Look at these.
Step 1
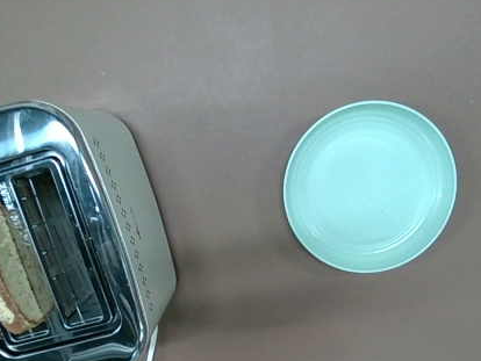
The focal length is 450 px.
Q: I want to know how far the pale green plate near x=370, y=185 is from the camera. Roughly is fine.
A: Approximately 54cm.
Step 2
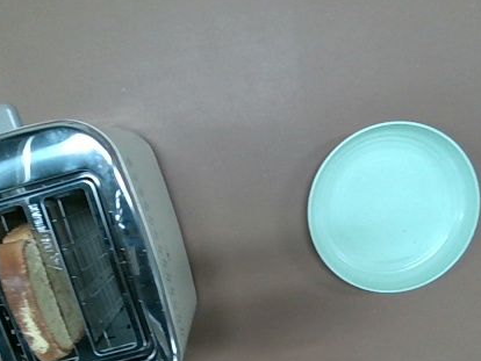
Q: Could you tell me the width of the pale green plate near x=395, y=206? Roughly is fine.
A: Approximately 20cm.
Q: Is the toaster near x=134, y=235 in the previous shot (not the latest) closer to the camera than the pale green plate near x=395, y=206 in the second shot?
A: Yes.
